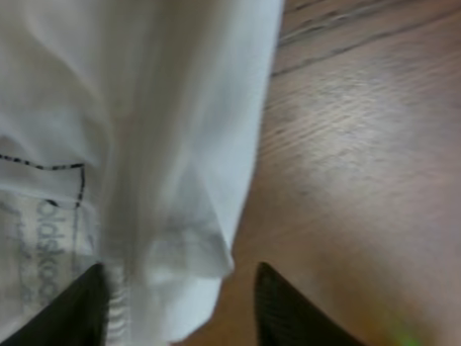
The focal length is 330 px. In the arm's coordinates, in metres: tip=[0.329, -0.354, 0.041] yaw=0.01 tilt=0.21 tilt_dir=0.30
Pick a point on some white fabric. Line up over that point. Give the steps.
White fabric: at (68, 92)
Going straight down, the gripper lands at: (165, 229)
Offset right in the picture ≈ -0.030 m
Offset up in the picture ≈ 0.048 m
Picture right, in the arm's axes = (cos(yaw), sin(yaw)) = (cos(0.01), sin(0.01)) = (1.000, 0.010)
Picture up, in the arm's axes = (-sin(yaw), cos(yaw)) = (-0.010, 1.000)
Move = offset right × picture right + offset up × picture up = -0.030 × (1.000, 0.010) + 0.048 × (-0.010, 1.000) = (-0.030, 0.048) m
New position = tip + move = (0.329, -0.354) + (-0.030, 0.048) = (0.299, -0.306) m
Length of the move = √((-0.030)² + 0.048²) = 0.057 m
Lined up before the move (within 0.02 m)? 0.057 ≥ 0.02, so no
